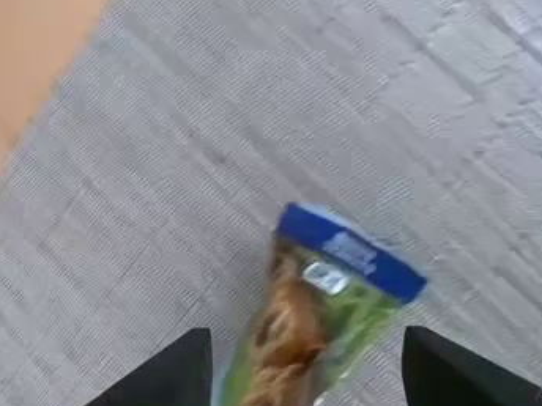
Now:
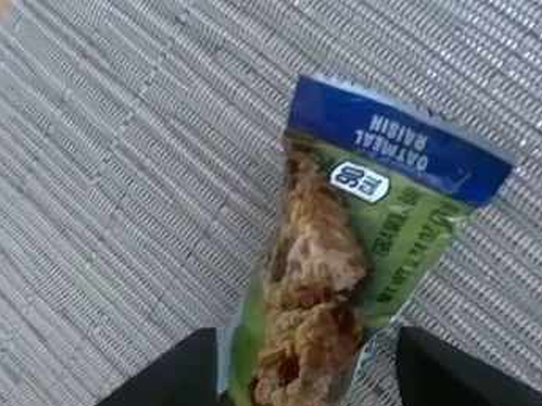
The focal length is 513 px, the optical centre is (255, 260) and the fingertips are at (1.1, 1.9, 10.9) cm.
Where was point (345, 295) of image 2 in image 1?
[311, 358]
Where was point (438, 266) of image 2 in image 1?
[378, 342]
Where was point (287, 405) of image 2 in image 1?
out of view
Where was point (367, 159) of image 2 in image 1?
[331, 263]
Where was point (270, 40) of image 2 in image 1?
[263, 161]
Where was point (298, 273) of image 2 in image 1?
[277, 340]
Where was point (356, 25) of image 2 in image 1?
[327, 164]
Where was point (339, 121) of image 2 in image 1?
[314, 234]
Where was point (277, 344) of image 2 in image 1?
[258, 391]
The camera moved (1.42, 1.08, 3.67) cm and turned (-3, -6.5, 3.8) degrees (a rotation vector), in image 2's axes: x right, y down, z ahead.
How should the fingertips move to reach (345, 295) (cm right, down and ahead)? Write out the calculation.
In image 1: (311, 358)
Lens distortion: small
Corrected for the turn = (311, 358) rotated by (3, 6.5, -3.8) degrees = (376, 326)
Disparity in x = 376 - 345 = 31 px
Pixels from centre = 376 - 255 = 121 px
Depth = (focal length * move right - pixels from centre * move ahead) / disparity = (513 * 1.42 - 121 * 3.67) / 31 = (728.46 - 444.07) / 31 = 284.39 / 31 = 9.2 cm
Right of the camera = (x - centre x) * depth / focal length = (345 - 255) * 9.2 / 513 = 1.6 cm
Down from the camera = (y - centre y) * depth / focal length = (295 - 260) * 9.2 / 513 = 0.6 cm
Offset = (right, down, depth) - fingertips = (1.6, 0.6, 9.2) - (1.1, 1.9, 10.9) = (0.5, -1.3, -1.7) cm
Would closing now pinch that exact spot? maybe
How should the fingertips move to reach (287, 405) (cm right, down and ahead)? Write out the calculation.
In image 1: out of view, so can't triangulate
Depth by eye ~ 10.3 cm
Right of the camera = (x - centre x) * depth / focal length = (287 - 255) * 10.3 / 513 = 0.6 cm
Down from the camera = (y - centre y) * depth / focal length = (405 - 260) * 10.3 / 513 = 2.9 cm
Offset = (right, down, depth) - fingertips = (0.6, 2.9, 10.3) - (1.1, 1.9, 10.9) = (-0.5, 1.0, -0.6) cm
Would closing now pinch that exact spot? yes
